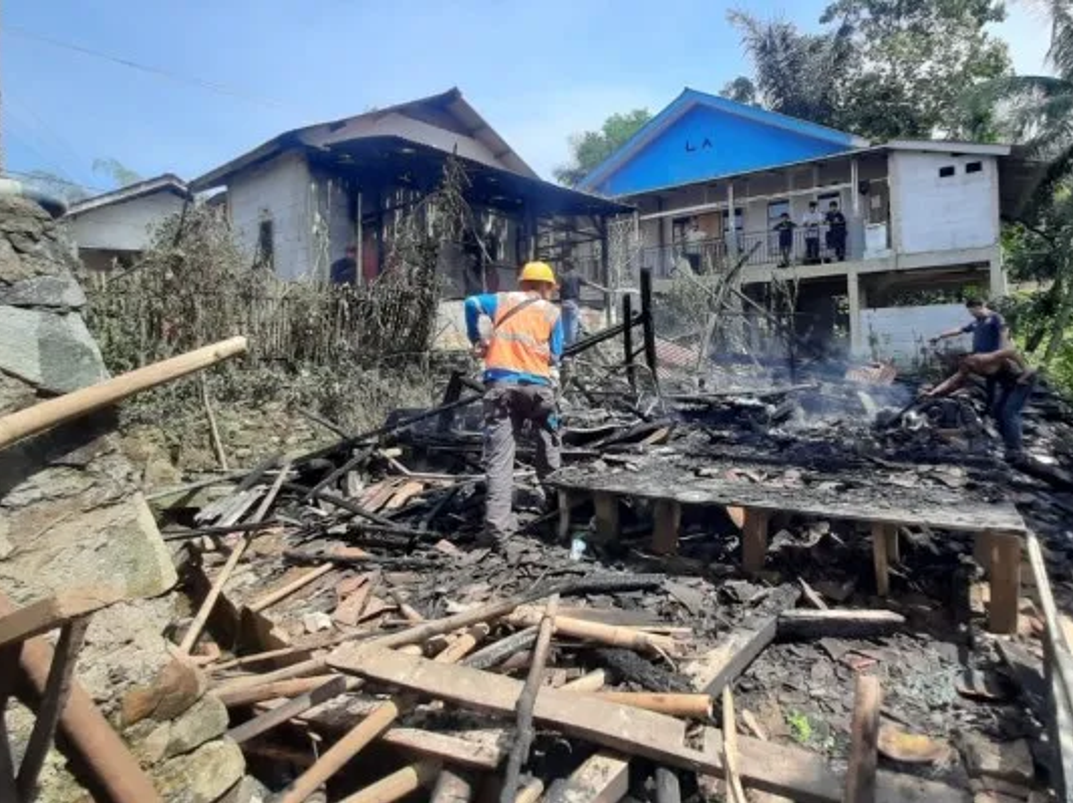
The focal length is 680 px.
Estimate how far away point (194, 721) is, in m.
2.06
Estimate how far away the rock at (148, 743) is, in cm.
193.2
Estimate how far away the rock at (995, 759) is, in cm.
256.6
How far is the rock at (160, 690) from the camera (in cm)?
198.0
